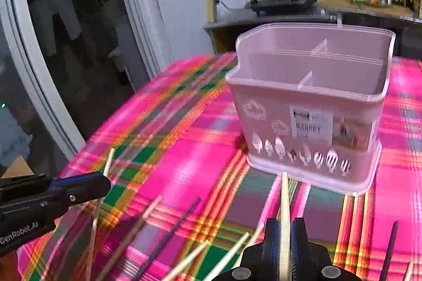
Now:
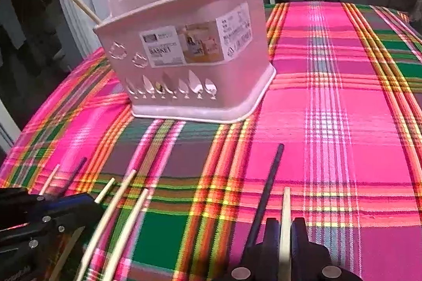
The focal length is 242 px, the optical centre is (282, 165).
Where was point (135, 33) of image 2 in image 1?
[285, 104]
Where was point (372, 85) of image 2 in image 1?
out of view
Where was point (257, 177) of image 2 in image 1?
[380, 246]
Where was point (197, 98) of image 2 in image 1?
[328, 171]
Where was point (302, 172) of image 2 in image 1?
[410, 245]
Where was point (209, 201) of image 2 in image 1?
[347, 263]
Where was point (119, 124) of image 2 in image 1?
[235, 171]
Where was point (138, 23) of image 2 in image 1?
[290, 97]
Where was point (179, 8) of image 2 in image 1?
[342, 103]
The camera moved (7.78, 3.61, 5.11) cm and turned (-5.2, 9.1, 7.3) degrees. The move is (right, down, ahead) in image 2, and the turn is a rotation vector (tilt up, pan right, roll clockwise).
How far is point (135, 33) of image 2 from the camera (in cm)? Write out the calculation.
Same point in image 1: (285, 104)
Lens distortion: too large to triangulate
Depth by eye ~ 14.0 cm
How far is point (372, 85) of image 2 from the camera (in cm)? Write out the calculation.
Same point in image 1: out of view, so can't triangulate
Depth by eye ~ 21.2 cm
